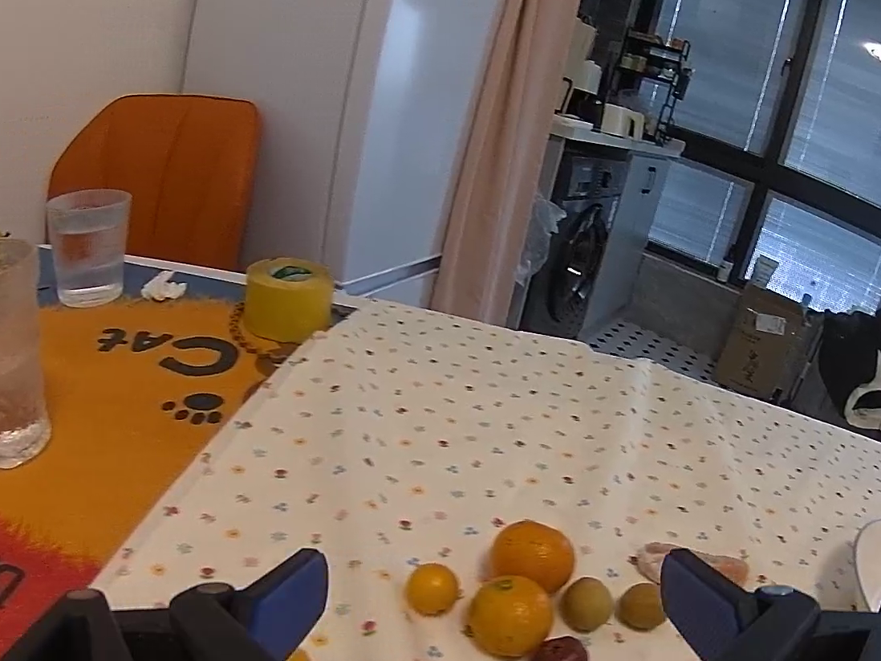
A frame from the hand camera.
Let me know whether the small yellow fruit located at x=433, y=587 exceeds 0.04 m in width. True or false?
false
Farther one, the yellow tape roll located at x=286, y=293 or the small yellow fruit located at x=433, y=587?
the yellow tape roll
